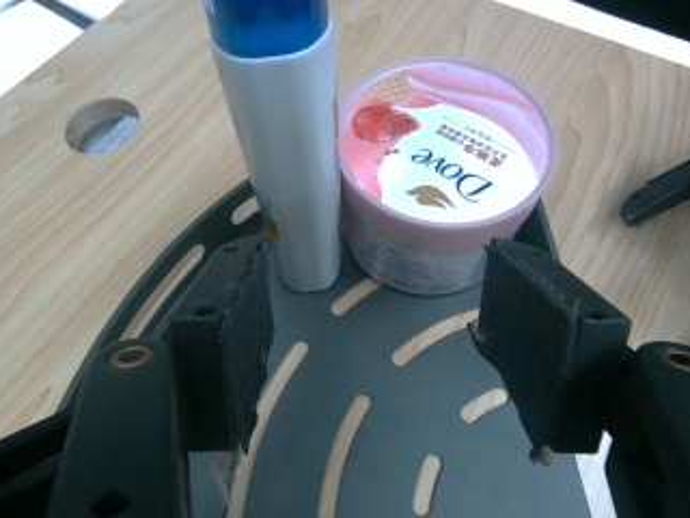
> 0.1 metres: is pixel (568,294) farther than that from the camera?
A. Yes
B. No
B. No
> Work out how far the slotted dark tray at (350,432) is from the camera's viewpoint.
A. 0.102 metres
B. 0.048 metres
C. 0.215 metres
D. 0.455 metres
C. 0.215 metres
> Say whether pixel (242,273) is located less than 0.039 metres from the camera that shot this.
A. Yes
B. No
B. No
> Which has the larger depth value, pixel (126,238) or pixel (462,93)?
A. pixel (126,238)
B. pixel (462,93)
A. pixel (126,238)
> Camera-wise, the Dove tub at (445,173) or pixel (570,169), which is closer?
A. the Dove tub at (445,173)
B. pixel (570,169)
A. the Dove tub at (445,173)
> What's the as-the-crow-flies distance from the slotted dark tray at (350,432) to the Dove tub at (445,173)?
A. 0.214 metres
B. 0.123 metres
B. 0.123 metres
> What is the depth value of pixel (102,113)?
A. 0.160 metres
B. 0.643 metres
C. 0.321 metres
D. 1.289 metres
C. 0.321 metres
